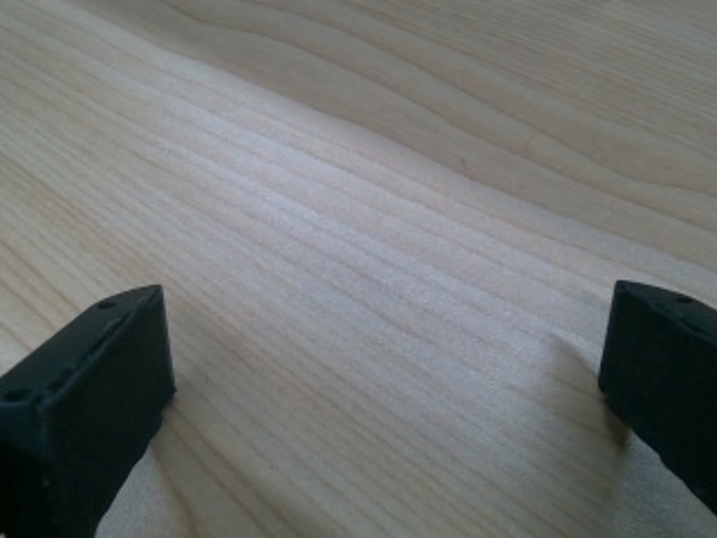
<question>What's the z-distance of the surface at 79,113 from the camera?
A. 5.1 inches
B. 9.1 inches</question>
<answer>A.</answer>
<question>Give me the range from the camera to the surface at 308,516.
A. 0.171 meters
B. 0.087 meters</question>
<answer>B.</answer>
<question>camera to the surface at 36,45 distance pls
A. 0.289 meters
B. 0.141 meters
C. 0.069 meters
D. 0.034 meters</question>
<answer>B.</answer>
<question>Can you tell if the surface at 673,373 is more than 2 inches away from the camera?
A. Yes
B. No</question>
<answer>A.</answer>
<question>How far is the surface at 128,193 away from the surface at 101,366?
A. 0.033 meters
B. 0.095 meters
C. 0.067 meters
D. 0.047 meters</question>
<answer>C.</answer>
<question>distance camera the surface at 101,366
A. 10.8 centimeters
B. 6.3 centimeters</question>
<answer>B.</answer>
